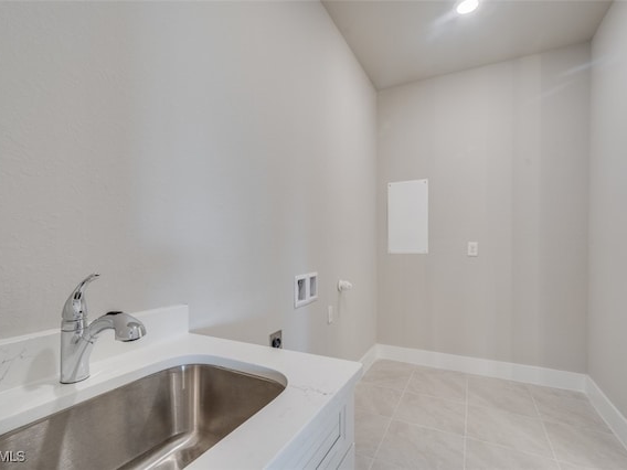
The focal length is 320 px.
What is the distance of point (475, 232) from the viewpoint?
2.62 metres

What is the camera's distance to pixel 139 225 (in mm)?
857

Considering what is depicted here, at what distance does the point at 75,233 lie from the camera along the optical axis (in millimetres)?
710

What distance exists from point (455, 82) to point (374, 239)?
4.87ft

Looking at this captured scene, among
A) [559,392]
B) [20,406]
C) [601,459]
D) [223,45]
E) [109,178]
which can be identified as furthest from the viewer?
[559,392]

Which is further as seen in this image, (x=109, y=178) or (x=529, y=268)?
(x=529, y=268)

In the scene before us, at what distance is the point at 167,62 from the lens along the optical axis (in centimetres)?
94

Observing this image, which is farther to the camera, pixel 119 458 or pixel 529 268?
pixel 529 268

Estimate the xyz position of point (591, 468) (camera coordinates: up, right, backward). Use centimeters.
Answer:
(-110, 130, -154)

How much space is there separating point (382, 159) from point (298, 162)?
151 centimetres

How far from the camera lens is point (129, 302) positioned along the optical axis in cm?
83

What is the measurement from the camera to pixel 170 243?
3.12 ft

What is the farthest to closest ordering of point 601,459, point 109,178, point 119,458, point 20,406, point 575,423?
point 575,423
point 601,459
point 109,178
point 119,458
point 20,406

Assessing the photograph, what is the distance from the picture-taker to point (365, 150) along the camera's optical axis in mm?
2697

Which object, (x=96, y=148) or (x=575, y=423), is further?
(x=575, y=423)

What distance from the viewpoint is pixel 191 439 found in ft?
2.51

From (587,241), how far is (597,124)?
31.3 inches

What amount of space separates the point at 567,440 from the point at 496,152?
1.94m

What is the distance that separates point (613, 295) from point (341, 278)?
158cm

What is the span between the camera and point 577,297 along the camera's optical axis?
92.6 inches

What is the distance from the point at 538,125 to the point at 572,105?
23 cm

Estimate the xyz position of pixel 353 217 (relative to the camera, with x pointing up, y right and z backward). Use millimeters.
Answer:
(132, 304, -2443)

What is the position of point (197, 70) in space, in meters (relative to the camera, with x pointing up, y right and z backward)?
(0.55, -0.39, -1.04)
